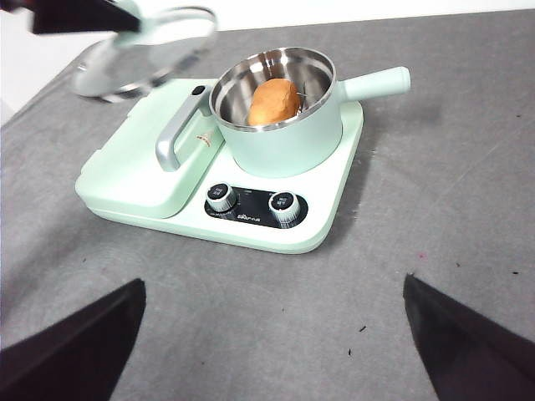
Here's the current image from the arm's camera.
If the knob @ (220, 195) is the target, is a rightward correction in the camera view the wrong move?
yes
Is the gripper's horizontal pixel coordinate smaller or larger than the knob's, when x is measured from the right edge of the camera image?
smaller
